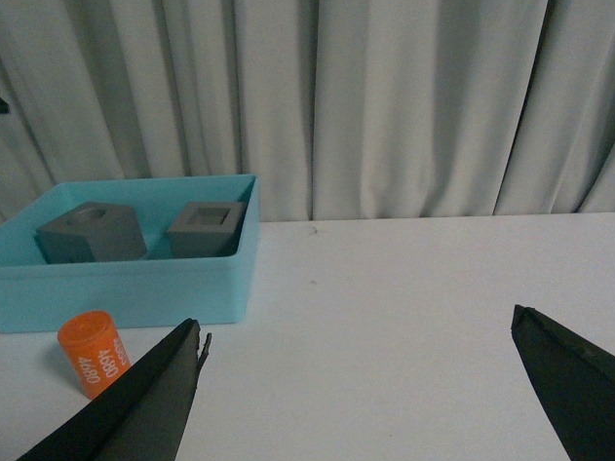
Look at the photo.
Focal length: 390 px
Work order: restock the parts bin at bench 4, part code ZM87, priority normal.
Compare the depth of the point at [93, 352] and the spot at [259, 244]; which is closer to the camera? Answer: point at [93, 352]
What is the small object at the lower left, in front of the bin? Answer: It is an orange cylinder with small pale markings on its side.
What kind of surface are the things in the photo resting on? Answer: A plain white tabletop
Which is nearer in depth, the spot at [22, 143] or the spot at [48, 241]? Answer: spot at [48, 241]
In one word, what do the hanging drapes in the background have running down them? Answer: Folds
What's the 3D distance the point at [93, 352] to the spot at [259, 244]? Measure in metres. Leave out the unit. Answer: 0.318
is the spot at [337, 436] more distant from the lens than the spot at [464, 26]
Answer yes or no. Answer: no
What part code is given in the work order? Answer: The part code given in the work order is ZM87.
